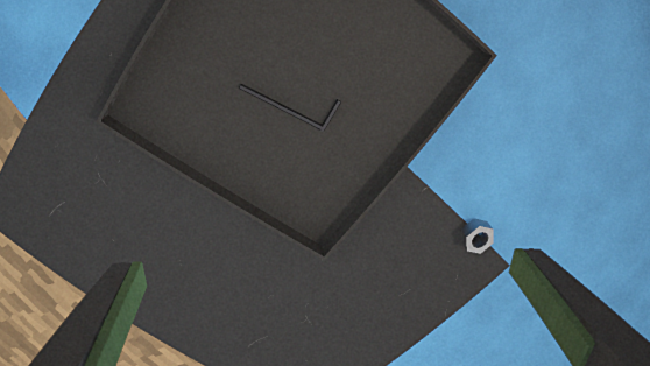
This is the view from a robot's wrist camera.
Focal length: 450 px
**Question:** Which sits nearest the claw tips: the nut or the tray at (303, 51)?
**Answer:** the tray

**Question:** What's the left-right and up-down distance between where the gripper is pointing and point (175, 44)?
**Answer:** 0.084 meters left, 0.020 meters up

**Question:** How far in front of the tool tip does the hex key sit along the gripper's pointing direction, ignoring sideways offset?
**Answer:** 0.234 meters

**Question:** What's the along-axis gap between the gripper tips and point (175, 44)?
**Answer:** 0.235 meters

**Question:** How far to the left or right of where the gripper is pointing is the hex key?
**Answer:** 0.003 meters left

